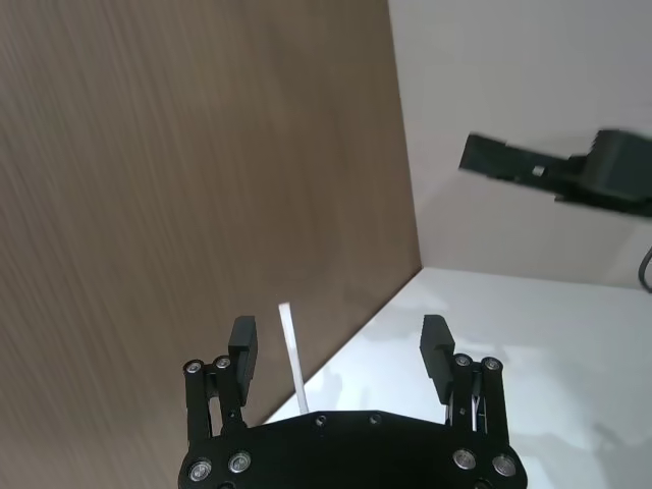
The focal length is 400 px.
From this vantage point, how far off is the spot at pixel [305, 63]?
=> Roughly 49.7 centimetres.
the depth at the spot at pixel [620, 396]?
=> Roughly 42.6 centimetres.
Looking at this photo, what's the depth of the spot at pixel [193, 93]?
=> Roughly 38.0 centimetres.
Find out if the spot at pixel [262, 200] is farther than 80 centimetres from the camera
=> No.
